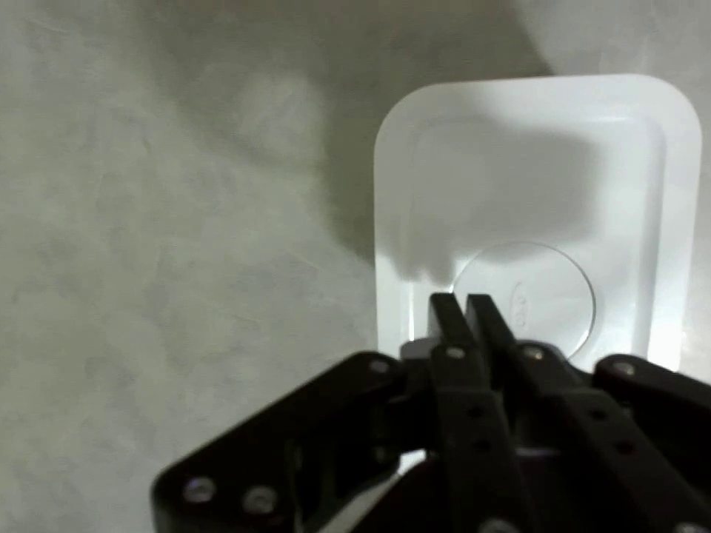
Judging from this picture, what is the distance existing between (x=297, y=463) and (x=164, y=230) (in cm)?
35.5

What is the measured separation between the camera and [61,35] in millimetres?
398

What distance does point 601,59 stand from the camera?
31.5 cm

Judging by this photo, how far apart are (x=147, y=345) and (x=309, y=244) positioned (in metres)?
0.169

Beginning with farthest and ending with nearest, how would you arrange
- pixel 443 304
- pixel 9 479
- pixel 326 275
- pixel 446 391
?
pixel 9 479
pixel 326 275
pixel 443 304
pixel 446 391

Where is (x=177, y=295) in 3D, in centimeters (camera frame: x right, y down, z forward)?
(-13.9, 2.3, 42.9)

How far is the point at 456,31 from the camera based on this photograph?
0.331m

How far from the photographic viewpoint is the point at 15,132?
42.9cm

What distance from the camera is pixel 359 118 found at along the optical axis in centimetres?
35.9

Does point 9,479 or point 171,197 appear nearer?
point 171,197

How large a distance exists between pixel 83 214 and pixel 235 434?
0.391m

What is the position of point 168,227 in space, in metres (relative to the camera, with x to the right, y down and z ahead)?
(-0.141, -0.029, 0.415)

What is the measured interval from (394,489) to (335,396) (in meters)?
0.025

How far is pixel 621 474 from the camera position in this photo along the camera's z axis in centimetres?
8.0

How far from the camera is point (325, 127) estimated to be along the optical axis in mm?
366

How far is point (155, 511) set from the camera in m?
0.079

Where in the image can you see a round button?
(559, 295)

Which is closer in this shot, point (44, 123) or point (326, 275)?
point (326, 275)
